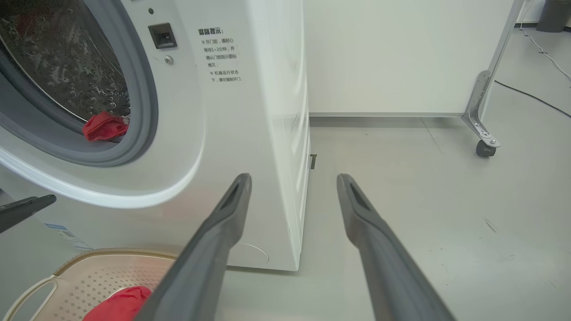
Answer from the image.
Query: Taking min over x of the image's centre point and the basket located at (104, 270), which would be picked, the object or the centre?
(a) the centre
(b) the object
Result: b
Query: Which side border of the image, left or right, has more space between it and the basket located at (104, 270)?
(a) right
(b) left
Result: a
